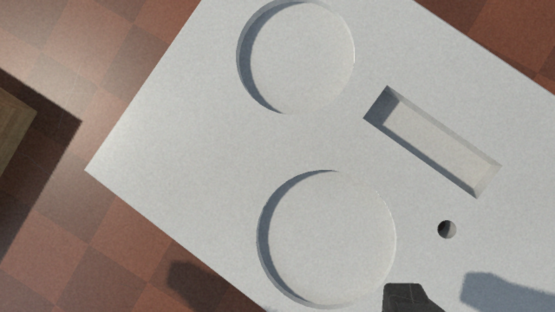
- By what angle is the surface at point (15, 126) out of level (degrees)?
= 90
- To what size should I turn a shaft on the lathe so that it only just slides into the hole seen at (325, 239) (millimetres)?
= 46
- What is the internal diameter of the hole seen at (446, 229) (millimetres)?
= 6
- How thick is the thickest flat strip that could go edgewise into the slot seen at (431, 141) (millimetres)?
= 13
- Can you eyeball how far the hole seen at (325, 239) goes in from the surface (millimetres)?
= 5
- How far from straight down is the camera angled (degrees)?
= 7
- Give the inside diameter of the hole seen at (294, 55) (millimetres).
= 40
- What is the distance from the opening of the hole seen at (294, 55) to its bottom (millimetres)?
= 6
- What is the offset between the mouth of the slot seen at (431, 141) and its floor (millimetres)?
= 11
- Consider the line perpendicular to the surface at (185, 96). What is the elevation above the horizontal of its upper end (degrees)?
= 90
